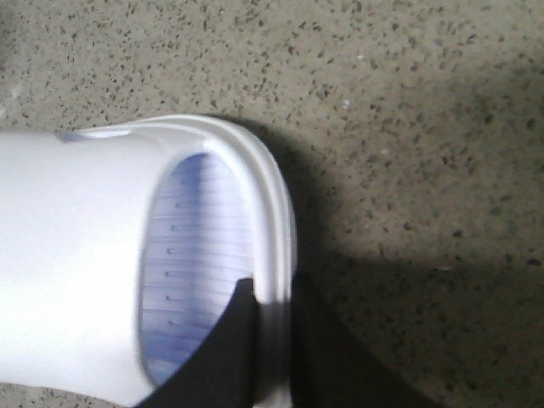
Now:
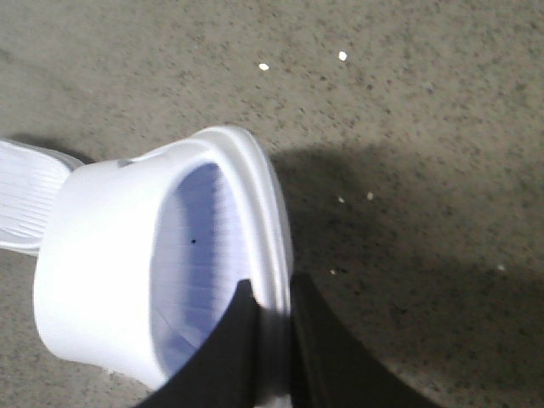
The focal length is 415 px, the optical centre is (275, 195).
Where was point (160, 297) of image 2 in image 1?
moved
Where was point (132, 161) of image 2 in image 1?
moved
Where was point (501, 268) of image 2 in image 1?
[386, 154]
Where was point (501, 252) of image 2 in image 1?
[386, 134]
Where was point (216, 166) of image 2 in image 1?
moved
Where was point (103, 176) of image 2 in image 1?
moved
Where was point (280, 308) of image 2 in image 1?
moved
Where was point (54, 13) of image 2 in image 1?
out of view
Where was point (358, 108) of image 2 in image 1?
out of view
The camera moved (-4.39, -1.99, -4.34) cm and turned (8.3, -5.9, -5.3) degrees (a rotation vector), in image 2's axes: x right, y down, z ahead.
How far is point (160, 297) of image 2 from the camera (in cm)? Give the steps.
In image 1: it moved, so can't triangulate
Depth by eye ~ 13.6 cm
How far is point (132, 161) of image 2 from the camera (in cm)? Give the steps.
In image 1: it moved, so can't triangulate
Depth by eye ~ 15.1 cm
